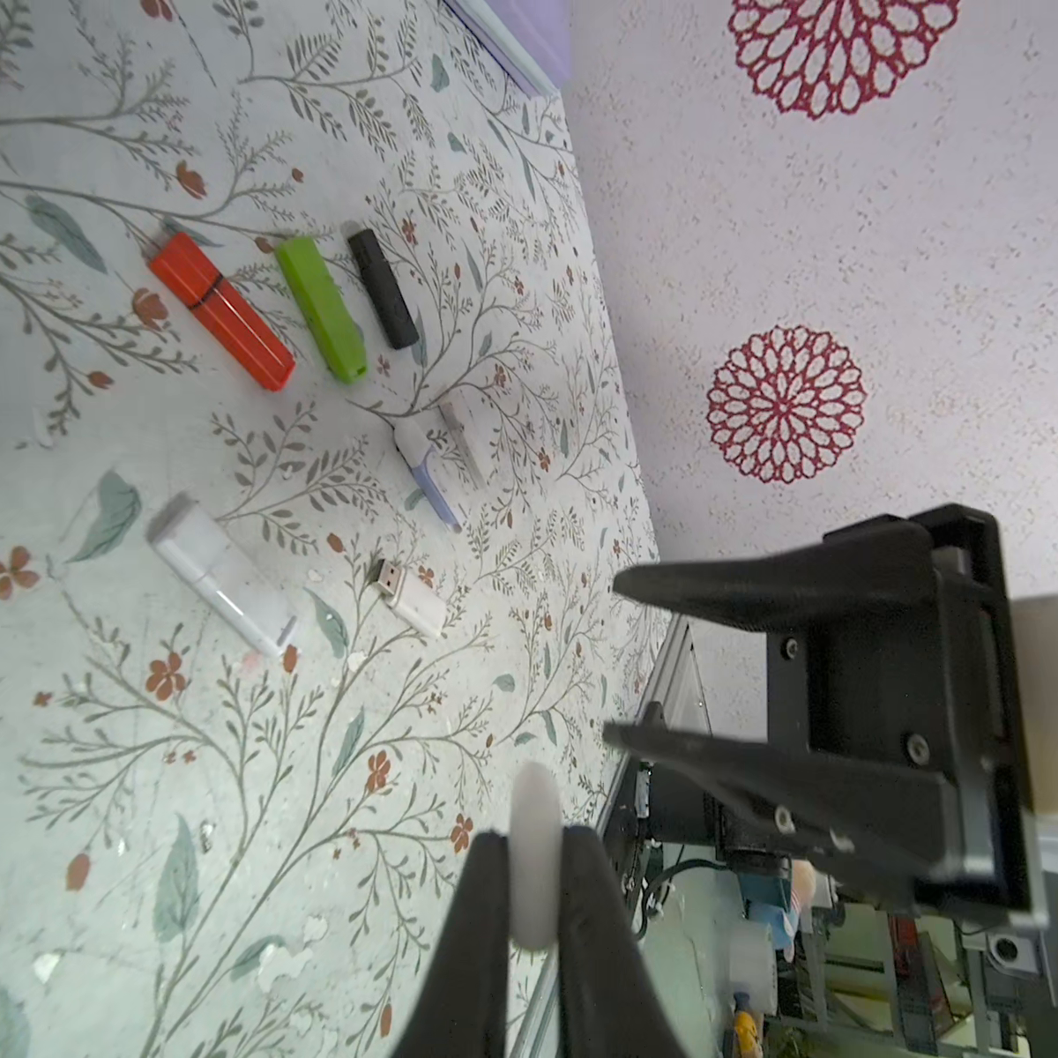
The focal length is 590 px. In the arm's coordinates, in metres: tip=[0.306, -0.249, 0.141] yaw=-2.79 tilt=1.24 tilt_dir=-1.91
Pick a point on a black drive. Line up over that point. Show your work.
Black drive: at (383, 288)
Going straight down, the gripper lands at: (99, 819)
Error right in the picture ≈ 0.068 m
Error up in the picture ≈ 0.208 m
Picture right, in the arm's axes = (cos(yaw), sin(yaw)) = (cos(-2.79), sin(-2.79)) = (-0.939, -0.344)
Picture up, in the arm's axes = (-sin(yaw), cos(yaw)) = (0.344, -0.939)
Move = error right · picture right + error up · picture up = 0.068 · (-0.939, -0.344) + 0.208 · (0.344, -0.939) = (0.008, -0.219) m
Goal = tip + move = (0.306, -0.249) + (0.008, -0.219) = (0.314, -0.468) m
Distance to move = √(0.008² + (-0.219)²) = 0.219 m
Lined up before moving (within 0.02 m)? 0.219 ≥ 0.02, so no
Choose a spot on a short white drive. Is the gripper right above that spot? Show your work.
Short white drive: at (408, 600)
Going straight down, the gripper lands at: (99, 819)
Error right in the picture ≈ 0.108 m
Error up in the picture ≈ 0.077 m
Picture right, in the arm's axes = (cos(yaw), sin(yaw)) = (cos(-2.79), sin(-2.79)) = (-0.939, -0.344)
Picture up, in the arm's axes = (-sin(yaw), cos(yaw)) = (0.344, -0.939)
Move = error right · picture right + error up · picture up = 0.108 · (-0.939, -0.344) + 0.077 · (0.344, -0.939) = (-0.075, -0.109) m
Goal = tip + move = (0.306, -0.249) + (-0.075, -0.109) = (0.231, -0.358) m
Distance to move = √((-0.075)² + (-0.109)²) = 0.132 m
Lined up (within 0.02 m)? 0.132 ≥ 0.02, so no
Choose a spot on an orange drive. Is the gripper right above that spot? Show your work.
Orange drive: at (223, 309)
Going straight down, the gripper lands at: (99, 819)
Error right in the picture ≈ -0.001 m
Error up in the picture ≈ 0.147 m
Picture right, in the arm's axes = (cos(yaw), sin(yaw)) = (cos(-2.79), sin(-2.79)) = (-0.939, -0.344)
Picture up, in the arm's axes = (-sin(yaw), cos(yaw)) = (0.344, -0.939)
Move = error right · picture right + error up · picture up = -0.001 · (-0.939, -0.344) + 0.147 · (0.344, -0.939) = (0.052, -0.138) m
Goal = tip + move = (0.306, -0.249) + (0.052, -0.138) = (0.358, -0.387) m
Distance to move = √(0.052² + (-0.138)²) = 0.147 m
Lined up (within 0.02 m)? 0.147 ≥ 0.02, so no
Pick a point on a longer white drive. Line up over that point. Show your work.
Longer white drive: at (219, 570)
Going straight down, the gripper lands at: (99, 819)
Error right in the picture ≈ 0.015 m
Error up in the picture ≈ 0.067 m
Picture right, in the arm's axes = (cos(yaw), sin(yaw)) = (cos(-2.79), sin(-2.79)) = (-0.939, -0.344)
Picture up, in the arm's axes = (-sin(yaw), cos(yaw)) = (0.344, -0.939)
Move = error right · picture right + error up · picture up = 0.015 · (-0.939, -0.344) + 0.067 · (0.344, -0.939) = (0.009, -0.068) m
Goal = tip + move = (0.306, -0.249) + (0.009, -0.068) = (0.315, -0.317) m
Distance to move = √(0.009² + (-0.068)²) = 0.069 m
Lined up before moving (within 0.02 m)? 0.069 ≥ 0.02, so no
